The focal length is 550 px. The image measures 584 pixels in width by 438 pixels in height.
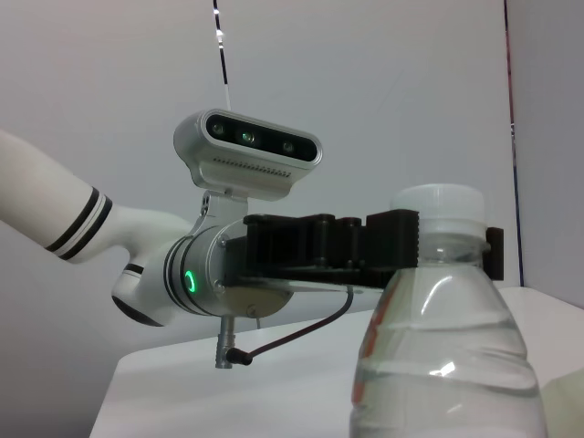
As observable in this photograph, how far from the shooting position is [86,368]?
780mm

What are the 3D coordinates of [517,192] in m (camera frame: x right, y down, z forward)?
(0.330, -0.042, 0.837)

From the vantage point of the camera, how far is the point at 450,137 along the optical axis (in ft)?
2.681

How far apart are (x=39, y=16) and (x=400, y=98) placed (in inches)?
19.54

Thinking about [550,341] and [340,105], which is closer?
[550,341]

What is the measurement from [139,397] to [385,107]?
503 mm

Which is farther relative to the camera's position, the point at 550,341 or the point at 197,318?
the point at 197,318

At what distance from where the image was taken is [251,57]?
0.766 m

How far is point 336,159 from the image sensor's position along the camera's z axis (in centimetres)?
80.1

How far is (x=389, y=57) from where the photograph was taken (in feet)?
2.588

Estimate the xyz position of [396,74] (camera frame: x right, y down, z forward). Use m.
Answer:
(0.141, -0.209, 0.794)

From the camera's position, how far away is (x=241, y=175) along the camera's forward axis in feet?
1.152

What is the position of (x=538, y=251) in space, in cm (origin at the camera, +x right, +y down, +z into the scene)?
(34.9, 4.5, 80.9)

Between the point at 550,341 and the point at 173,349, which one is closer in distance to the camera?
the point at 550,341

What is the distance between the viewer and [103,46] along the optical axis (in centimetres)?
73.9

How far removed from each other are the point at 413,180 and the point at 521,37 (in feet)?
0.794

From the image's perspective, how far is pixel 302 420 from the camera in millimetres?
524

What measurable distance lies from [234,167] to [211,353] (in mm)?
437

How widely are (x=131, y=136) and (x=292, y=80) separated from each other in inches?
9.23

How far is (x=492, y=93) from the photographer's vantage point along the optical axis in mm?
815

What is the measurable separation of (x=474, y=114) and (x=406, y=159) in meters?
0.119
